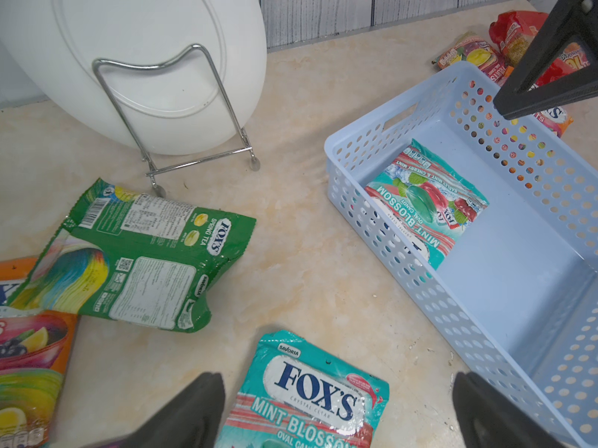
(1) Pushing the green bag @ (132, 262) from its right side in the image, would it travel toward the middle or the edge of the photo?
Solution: The edge
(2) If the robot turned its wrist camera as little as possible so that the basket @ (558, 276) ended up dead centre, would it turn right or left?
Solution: Right
